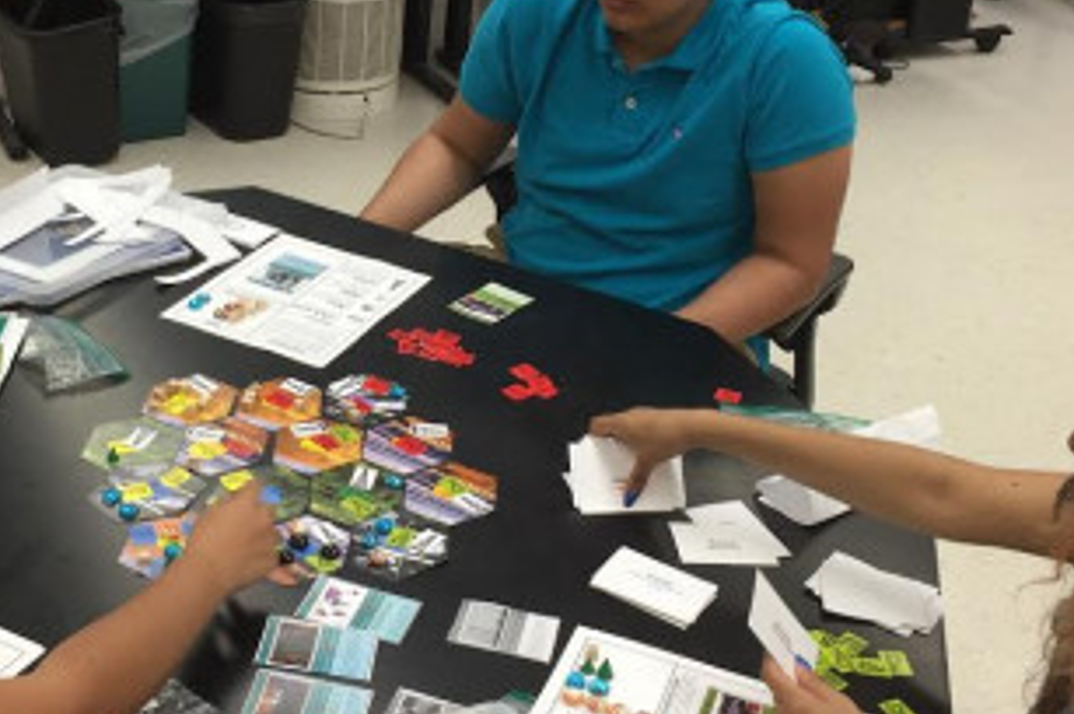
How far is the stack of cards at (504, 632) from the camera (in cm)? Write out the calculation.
Opposite edges: (453, 620), (557, 642)
Actual size ≈ 9.3 cm
Size in the image = √((557 - 453)² + (642 - 620)²) = 106 px
Focal length ≈ 1660 px
Distance from the camera = focal length × actual size / size in the image = 1660 × 9.3 / 106 = 145.6 cm
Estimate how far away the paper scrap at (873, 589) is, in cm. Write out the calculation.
Opposite edges: (812, 573), (941, 621)
Actual size ≈ 12.9 cm
Size in the image = √((941 - 812)² + (621 - 573)²) = 138 px
Distance from the camera = focal length × actual size / size in the image = 1660 × 12.9 / 138 = 155.2 cm
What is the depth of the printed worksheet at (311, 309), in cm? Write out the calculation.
Opposite edges: (161, 314), (429, 278)
Actual size ≈ 32.1 cm
Size in the image = √((429 - 161)² + (314 - 278)²) = 270 px
Distance from the camera = focal length × actual size / size in the image = 1660 × 32.1 / 270 = 197.4 cm
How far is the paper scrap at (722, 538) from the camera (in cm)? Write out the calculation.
Opposite edges: (674, 543), (787, 547)
Actual size ≈ 10.9 cm
Size in the image = √((787 - 674)² + (547 - 543)²) = 113 px
Distance from the camera = focal length × actual size / size in the image = 1660 × 10.9 / 113 = 160.1 cm
